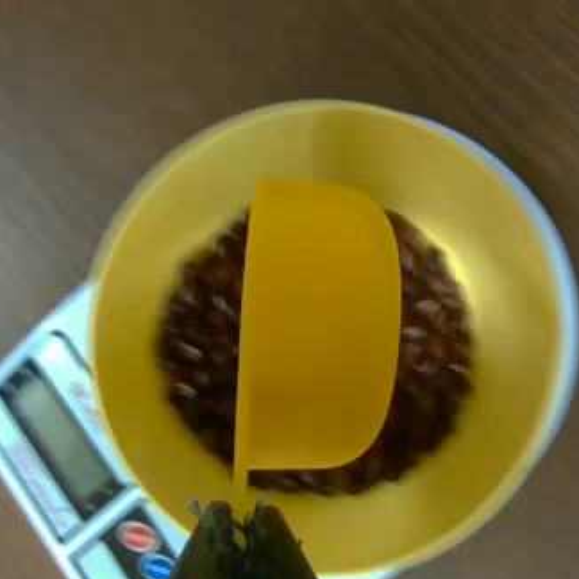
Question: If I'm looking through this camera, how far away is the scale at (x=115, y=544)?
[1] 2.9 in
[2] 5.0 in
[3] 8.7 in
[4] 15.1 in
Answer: 3

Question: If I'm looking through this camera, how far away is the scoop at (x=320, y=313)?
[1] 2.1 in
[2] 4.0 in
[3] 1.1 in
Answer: 2

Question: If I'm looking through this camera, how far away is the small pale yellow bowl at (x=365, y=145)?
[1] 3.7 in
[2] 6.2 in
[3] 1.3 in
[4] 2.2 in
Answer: 2

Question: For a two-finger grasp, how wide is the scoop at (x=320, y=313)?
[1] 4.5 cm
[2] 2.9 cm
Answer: 2

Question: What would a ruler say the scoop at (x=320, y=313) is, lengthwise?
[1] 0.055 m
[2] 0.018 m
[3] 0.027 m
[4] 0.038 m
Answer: 1

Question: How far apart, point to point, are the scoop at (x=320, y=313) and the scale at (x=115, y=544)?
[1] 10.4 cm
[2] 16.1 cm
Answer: 2

